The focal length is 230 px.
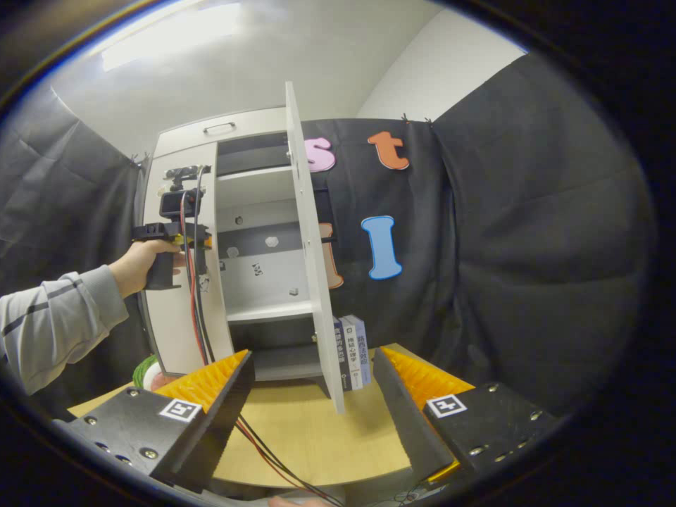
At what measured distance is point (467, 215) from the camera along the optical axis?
3.097 ft

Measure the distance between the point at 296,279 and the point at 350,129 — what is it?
36.54 inches

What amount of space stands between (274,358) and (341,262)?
52.2cm

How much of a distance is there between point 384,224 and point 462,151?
2.033ft

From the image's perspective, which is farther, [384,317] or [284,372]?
[384,317]

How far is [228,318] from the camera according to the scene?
1.743ft

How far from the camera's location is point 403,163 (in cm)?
103.4

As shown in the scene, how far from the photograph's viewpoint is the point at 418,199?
1.025 meters

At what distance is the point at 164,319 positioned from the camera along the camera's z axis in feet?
1.574

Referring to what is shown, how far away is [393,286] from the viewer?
100.1 cm

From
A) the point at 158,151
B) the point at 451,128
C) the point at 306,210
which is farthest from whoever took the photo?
the point at 451,128

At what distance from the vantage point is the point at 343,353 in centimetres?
62.8

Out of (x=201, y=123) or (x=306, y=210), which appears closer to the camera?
(x=306, y=210)

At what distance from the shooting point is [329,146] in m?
1.028

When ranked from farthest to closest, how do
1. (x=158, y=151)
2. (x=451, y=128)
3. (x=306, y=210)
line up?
1. (x=451, y=128)
2. (x=158, y=151)
3. (x=306, y=210)

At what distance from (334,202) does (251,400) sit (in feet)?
3.116

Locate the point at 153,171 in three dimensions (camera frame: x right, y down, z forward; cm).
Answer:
(-60.3, -32.4, 52.0)

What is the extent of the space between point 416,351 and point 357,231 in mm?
764

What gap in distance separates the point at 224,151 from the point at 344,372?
94.5cm

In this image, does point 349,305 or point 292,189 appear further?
point 349,305

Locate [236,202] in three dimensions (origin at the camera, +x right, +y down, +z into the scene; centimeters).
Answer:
(-37.7, -22.3, 77.2)

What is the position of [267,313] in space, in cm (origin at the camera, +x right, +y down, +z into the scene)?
(-18.3, 17.8, 55.3)

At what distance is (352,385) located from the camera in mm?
633
